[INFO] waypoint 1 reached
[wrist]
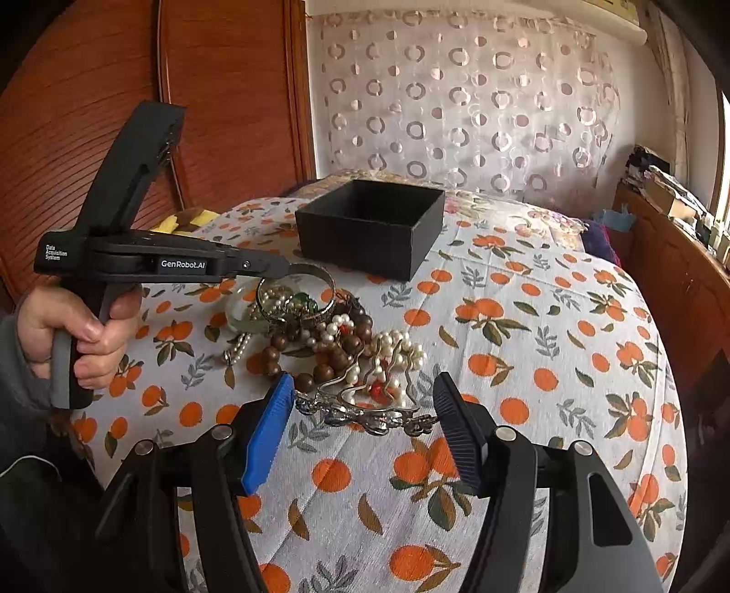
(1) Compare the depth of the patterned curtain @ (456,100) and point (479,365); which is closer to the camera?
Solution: point (479,365)
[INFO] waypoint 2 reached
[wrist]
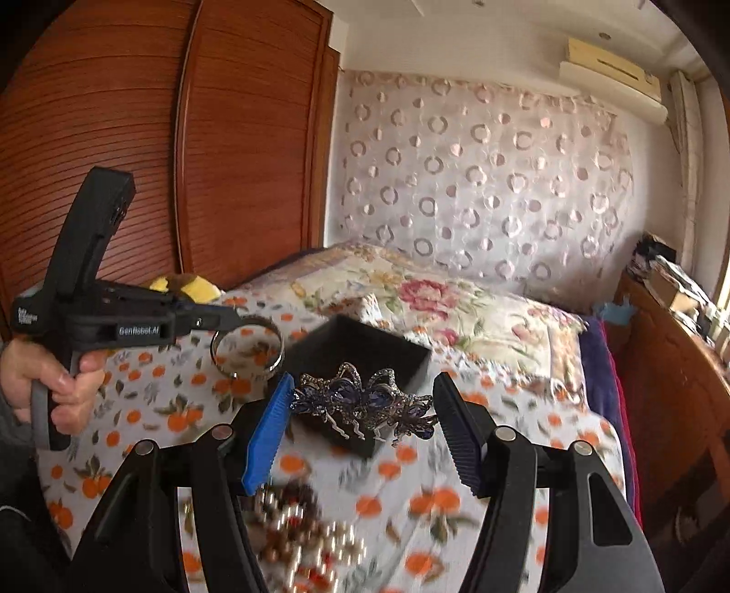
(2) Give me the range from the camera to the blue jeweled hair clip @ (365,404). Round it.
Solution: about 5 in
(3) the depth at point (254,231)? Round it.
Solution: about 43 in
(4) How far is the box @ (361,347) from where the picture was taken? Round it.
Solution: about 14 in
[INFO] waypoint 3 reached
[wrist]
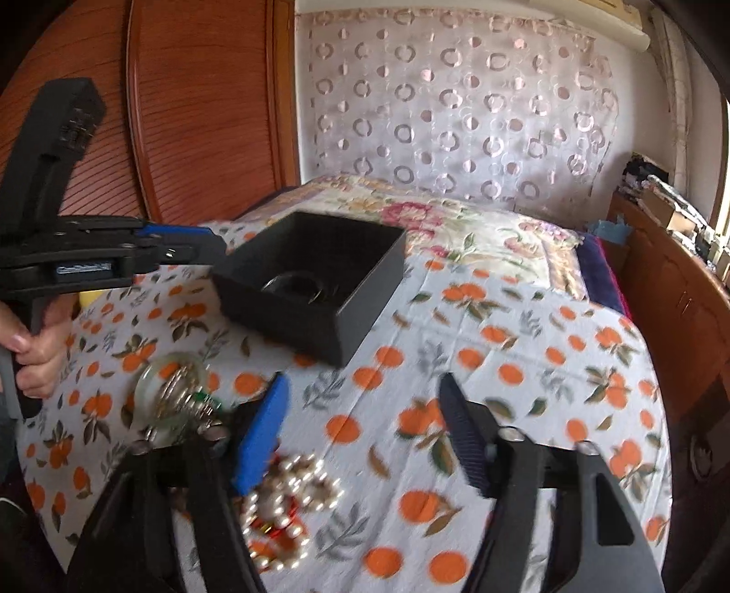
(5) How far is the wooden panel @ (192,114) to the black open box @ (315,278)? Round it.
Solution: about 38 in
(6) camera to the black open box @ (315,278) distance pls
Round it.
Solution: about 10 in
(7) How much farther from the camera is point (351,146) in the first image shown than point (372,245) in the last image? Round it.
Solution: 71 in
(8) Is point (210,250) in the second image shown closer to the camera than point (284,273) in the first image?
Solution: no
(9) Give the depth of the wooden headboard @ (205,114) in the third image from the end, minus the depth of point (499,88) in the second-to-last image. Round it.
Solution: -25 in
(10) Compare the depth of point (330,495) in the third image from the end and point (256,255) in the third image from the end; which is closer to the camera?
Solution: point (330,495) in the third image from the end
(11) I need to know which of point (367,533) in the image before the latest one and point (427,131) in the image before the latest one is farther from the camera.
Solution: point (427,131) in the image before the latest one
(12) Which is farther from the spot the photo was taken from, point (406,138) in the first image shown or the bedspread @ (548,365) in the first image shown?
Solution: point (406,138) in the first image shown
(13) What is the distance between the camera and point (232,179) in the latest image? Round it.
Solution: about 40 in
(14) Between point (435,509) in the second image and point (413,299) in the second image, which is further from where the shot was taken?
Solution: point (413,299) in the second image
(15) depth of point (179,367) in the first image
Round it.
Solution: about 8 in
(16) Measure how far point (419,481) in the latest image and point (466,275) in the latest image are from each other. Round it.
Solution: about 8 in
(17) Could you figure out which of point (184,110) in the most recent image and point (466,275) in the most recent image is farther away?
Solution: point (184,110) in the most recent image
